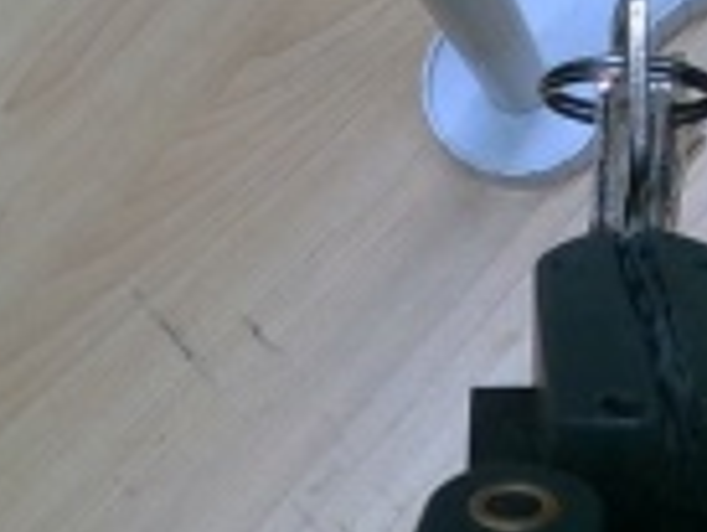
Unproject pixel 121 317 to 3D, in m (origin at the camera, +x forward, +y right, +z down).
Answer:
(0.369, -0.072, 0.016)

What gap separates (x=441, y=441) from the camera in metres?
0.331

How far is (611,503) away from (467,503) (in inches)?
0.46

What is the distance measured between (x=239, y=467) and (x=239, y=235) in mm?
72

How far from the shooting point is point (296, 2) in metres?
0.366

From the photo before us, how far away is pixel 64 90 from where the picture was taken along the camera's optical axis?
0.388 metres

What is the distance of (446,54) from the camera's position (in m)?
0.333

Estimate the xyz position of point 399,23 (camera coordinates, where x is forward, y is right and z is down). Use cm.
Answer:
(35.4, 1.6, -7.6)

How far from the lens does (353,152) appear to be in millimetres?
353

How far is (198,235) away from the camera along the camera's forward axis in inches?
14.37

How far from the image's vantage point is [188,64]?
1.230ft

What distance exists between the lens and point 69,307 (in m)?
0.375

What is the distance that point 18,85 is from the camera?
1.290ft

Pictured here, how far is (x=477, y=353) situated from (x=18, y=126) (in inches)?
6.84

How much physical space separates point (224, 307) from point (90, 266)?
0.048 m

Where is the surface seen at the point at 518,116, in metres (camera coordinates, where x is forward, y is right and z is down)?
(0.325, 0.049, -0.044)

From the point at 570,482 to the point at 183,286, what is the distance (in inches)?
11.71

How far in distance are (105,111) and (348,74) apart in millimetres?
83
